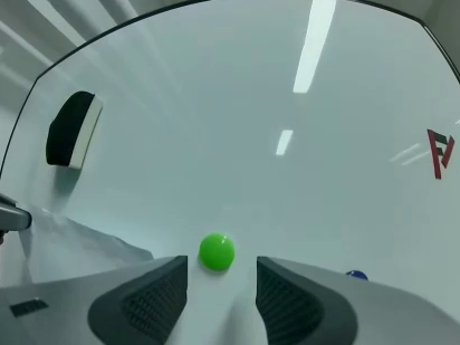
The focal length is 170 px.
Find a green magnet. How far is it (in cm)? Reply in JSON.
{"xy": [216, 251], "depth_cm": 12.9}
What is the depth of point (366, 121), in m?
0.132
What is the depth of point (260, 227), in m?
0.132
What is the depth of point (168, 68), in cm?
20.7
